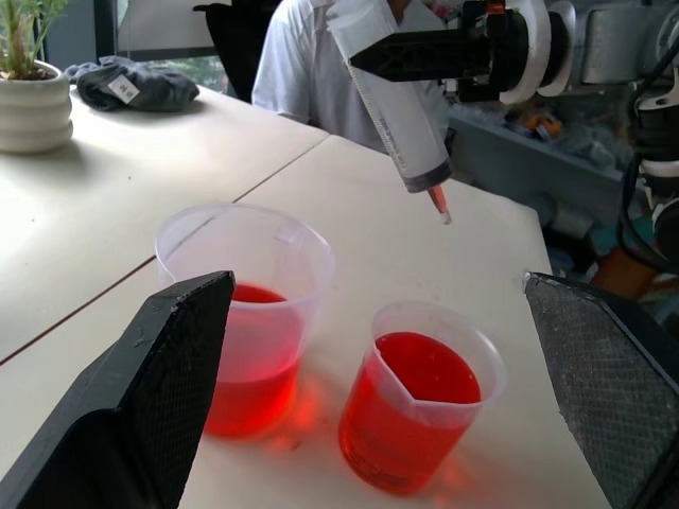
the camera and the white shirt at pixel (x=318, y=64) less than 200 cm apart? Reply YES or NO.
YES
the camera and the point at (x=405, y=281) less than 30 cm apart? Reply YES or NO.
NO
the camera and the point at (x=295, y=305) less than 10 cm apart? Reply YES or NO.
NO
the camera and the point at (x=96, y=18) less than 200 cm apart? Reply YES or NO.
YES
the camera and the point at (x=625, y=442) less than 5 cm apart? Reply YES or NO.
NO
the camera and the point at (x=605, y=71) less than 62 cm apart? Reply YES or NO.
YES
